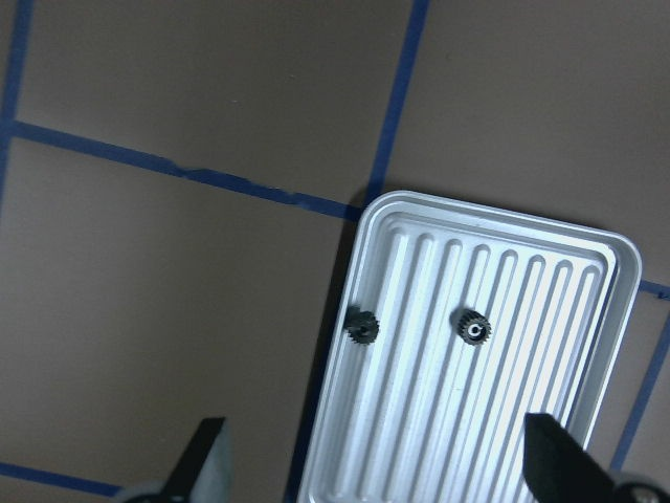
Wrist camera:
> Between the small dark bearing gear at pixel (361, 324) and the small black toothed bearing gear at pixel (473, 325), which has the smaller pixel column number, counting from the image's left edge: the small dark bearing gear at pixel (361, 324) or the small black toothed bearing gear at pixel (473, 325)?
the small dark bearing gear
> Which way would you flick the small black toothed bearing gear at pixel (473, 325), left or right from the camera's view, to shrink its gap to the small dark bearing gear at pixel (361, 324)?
left
